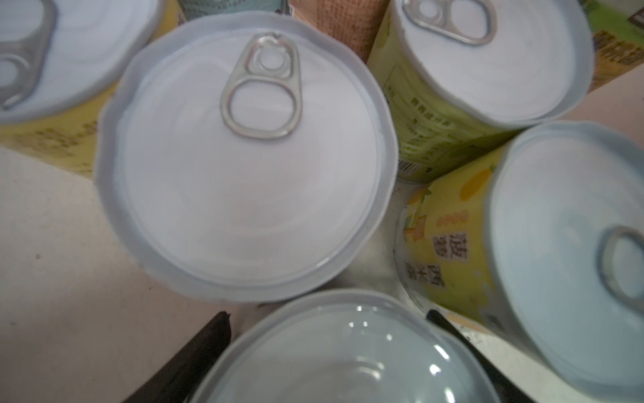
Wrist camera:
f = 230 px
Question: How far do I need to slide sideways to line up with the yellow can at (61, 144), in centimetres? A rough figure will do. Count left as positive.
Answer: 8

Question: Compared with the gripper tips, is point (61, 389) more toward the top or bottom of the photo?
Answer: bottom

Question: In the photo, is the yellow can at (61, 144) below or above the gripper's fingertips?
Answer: above

